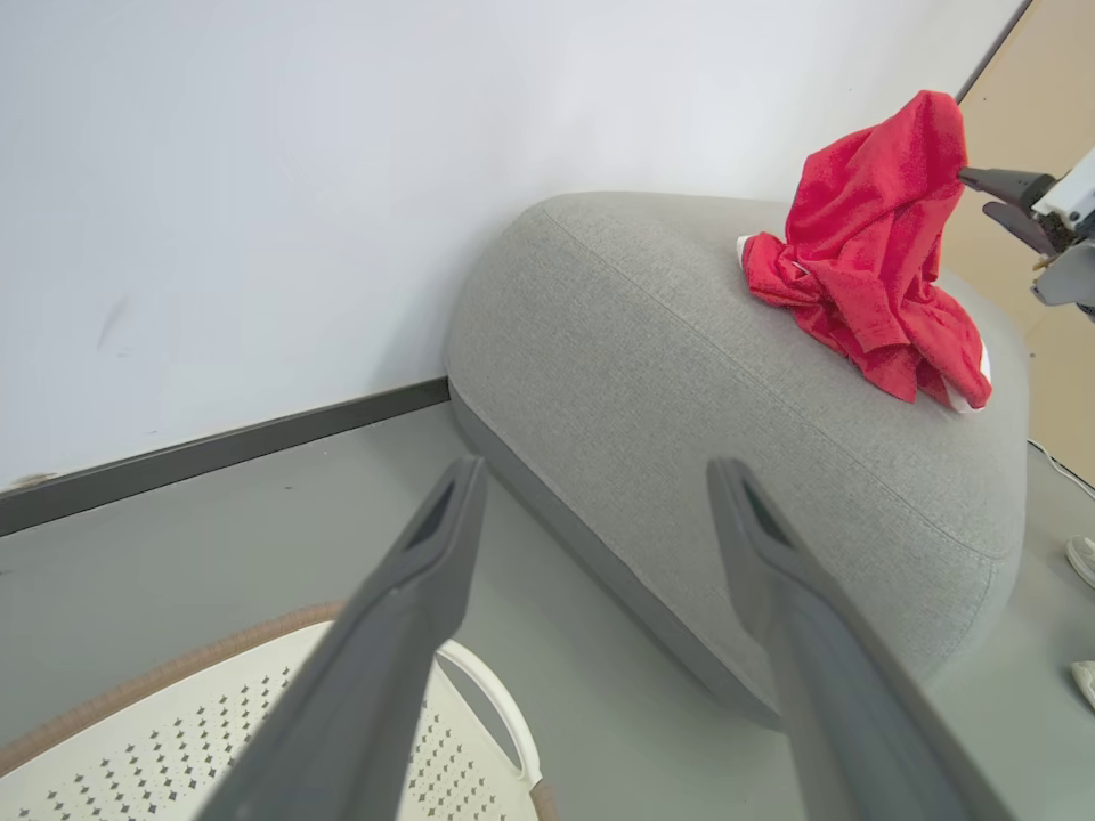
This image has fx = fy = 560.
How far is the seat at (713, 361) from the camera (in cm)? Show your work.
Real span ≈ 50.4 cm
Edges: (549, 199), (985, 629)
Apparent span = sqrt((985 - 549)^2 + (629 - 199)^2) = 612 px
Distance from the camera = focal length * real span / apparent span = 560 * 50.4 / 612 = 46.1 cm
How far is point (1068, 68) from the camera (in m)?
1.24
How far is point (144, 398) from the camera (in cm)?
43.6
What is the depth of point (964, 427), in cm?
46.0
